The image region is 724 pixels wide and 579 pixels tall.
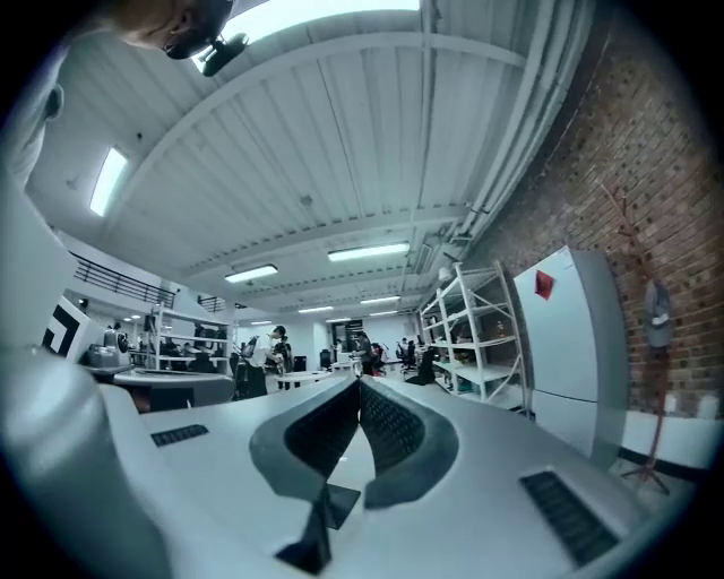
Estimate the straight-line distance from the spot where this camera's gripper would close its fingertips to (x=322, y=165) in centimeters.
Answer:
190.9

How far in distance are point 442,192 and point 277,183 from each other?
1950 millimetres

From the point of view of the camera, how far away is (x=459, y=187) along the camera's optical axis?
5.777 feet

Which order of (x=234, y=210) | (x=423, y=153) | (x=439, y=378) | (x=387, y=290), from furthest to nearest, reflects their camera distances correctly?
1. (x=387, y=290)
2. (x=439, y=378)
3. (x=234, y=210)
4. (x=423, y=153)

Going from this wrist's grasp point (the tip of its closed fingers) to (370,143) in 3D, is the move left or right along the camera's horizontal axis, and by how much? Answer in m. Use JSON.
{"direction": "right", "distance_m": 0.101}

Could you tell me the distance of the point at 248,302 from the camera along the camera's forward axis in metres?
4.568

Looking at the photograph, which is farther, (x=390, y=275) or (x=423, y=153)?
(x=390, y=275)

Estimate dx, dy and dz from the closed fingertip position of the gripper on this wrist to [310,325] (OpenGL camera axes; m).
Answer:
(-1.700, -1.076, -5.636)

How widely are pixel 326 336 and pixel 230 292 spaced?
3.373 metres

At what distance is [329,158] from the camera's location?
4.577ft

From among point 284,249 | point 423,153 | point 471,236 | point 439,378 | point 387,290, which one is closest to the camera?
point 423,153

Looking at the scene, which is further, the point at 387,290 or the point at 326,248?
the point at 387,290

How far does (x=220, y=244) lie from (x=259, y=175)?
1594 mm

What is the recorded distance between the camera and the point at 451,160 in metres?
1.420

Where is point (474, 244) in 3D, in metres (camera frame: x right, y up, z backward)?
(1.813, 0.755, -2.385)

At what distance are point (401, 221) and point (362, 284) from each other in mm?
2516

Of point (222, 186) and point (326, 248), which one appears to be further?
point (326, 248)

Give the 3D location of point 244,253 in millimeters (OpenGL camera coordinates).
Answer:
(-1910, 640, -2511)

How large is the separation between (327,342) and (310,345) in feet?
2.130

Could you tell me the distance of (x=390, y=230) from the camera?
253.9cm

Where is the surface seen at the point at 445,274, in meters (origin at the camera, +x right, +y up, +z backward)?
(1.308, 0.280, -2.483)

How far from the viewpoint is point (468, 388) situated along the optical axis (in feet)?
7.486

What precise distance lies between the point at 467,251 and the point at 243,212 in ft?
11.195

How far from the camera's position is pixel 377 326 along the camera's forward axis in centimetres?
584.0

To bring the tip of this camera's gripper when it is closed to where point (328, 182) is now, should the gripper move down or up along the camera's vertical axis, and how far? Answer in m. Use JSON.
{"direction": "up", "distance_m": 1.239}

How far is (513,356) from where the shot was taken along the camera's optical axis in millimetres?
1728

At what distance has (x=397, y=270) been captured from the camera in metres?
3.967
